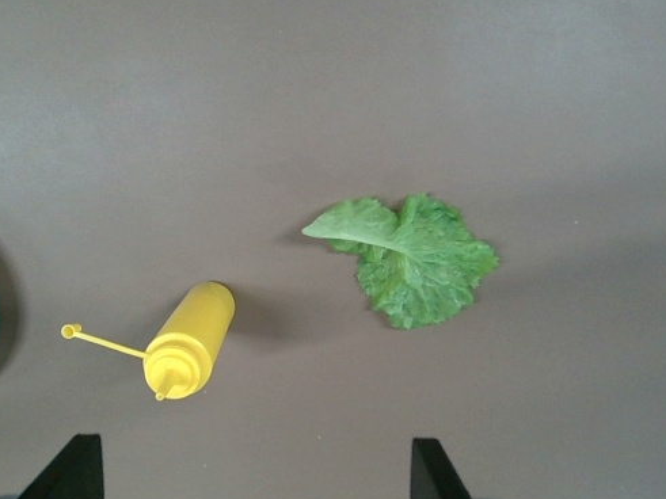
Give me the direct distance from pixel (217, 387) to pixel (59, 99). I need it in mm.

about 302 mm

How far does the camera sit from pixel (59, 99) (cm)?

about 44.6 cm

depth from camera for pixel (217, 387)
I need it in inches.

about 19.9 in

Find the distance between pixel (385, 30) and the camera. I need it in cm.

about 44.6 cm

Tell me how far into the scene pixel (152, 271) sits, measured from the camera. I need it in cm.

about 48.1 cm

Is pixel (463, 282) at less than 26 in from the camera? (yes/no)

yes

